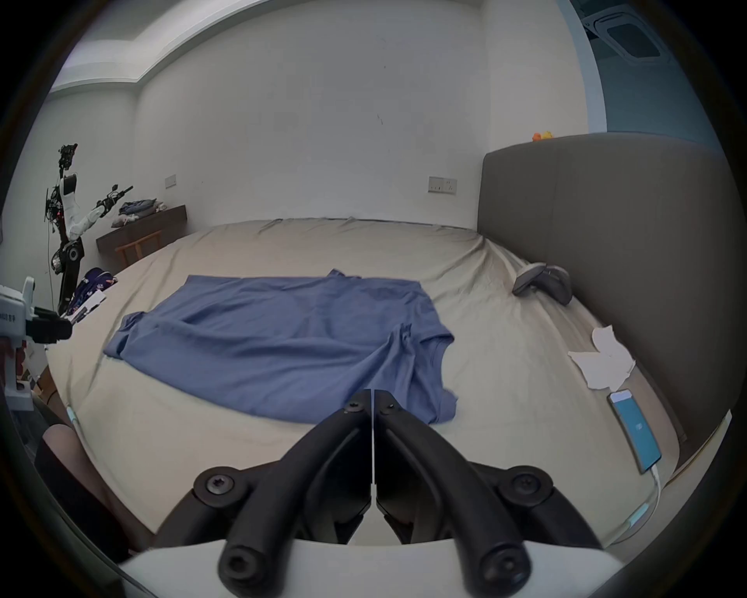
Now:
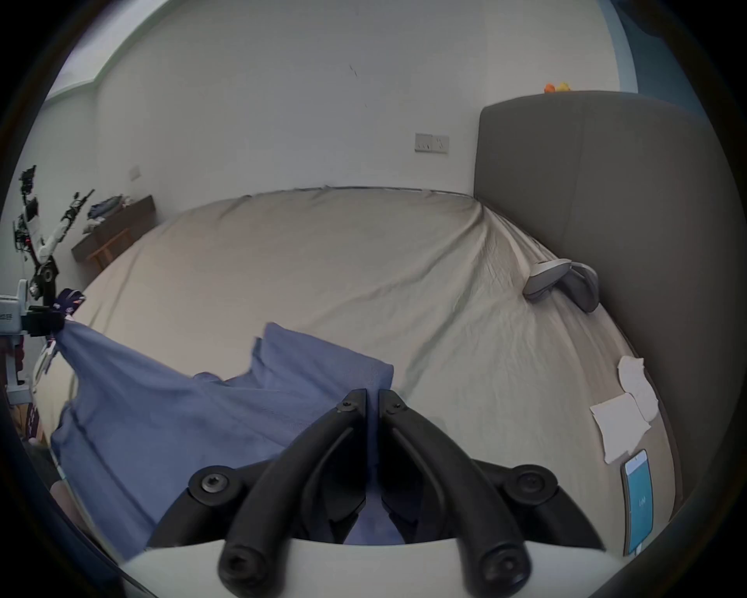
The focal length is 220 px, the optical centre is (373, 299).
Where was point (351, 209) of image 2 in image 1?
[376, 236]
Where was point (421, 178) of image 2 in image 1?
[432, 215]
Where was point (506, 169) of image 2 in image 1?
[503, 206]
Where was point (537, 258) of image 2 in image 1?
[522, 267]
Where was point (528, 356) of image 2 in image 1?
[515, 322]
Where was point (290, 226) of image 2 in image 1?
[328, 243]
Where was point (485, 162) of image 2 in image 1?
[486, 201]
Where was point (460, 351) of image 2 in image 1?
[466, 316]
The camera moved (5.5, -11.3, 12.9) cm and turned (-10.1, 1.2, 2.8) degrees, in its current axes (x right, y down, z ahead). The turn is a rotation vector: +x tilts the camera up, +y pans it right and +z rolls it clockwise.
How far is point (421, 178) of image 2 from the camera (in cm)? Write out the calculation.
Match in image 1: (432, 215)
Lens distortion: too large to triangulate
Estimated depth ~ 102.3 cm
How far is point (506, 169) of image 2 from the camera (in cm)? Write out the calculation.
Match in image 1: (503, 206)
Lens distortion: too large to triangulate
Estimated depth ~ 65.0 cm
